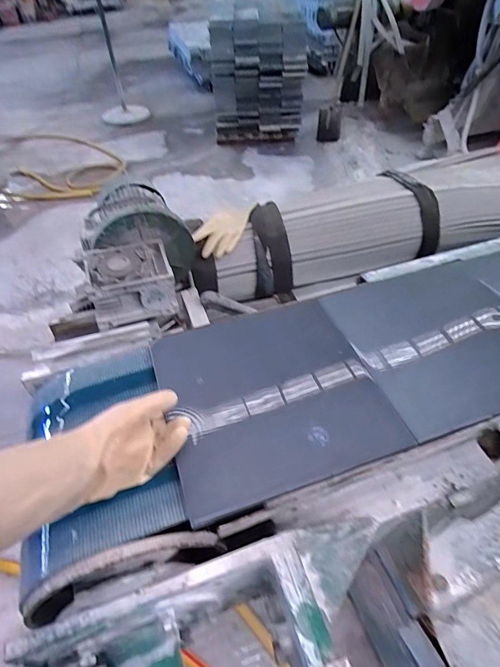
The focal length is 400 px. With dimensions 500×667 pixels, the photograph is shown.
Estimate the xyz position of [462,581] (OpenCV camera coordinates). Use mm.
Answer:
(388, 452, 727)

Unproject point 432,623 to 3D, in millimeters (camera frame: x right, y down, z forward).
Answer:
(322, 511, 702)

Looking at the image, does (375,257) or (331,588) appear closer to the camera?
(331,588)

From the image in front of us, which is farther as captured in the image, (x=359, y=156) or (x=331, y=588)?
(x=359, y=156)

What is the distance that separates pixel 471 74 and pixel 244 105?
1234 millimetres

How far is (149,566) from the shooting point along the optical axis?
0.50 m

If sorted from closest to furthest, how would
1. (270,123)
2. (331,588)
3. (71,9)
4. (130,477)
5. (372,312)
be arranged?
1. (130,477)
2. (331,588)
3. (372,312)
4. (71,9)
5. (270,123)

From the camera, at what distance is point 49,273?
1730 millimetres

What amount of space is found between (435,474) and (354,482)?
135 millimetres

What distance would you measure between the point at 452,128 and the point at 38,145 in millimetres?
2257

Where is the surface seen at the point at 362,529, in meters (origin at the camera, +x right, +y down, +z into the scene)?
(0.170, 0.297, 0.603)

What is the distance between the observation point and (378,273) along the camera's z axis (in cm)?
78.3

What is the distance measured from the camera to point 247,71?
2.19m

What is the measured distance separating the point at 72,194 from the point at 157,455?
75.52 inches

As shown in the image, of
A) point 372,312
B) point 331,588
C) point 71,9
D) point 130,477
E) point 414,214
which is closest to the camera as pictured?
point 130,477

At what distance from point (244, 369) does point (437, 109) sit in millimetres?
2455

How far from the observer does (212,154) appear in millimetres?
2582

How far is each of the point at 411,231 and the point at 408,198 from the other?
0.260 feet

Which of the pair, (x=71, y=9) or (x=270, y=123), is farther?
(x=270, y=123)

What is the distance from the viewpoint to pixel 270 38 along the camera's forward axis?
205.7 centimetres

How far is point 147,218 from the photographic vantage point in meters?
0.74

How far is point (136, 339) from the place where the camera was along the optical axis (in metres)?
0.71

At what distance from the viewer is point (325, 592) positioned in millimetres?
559
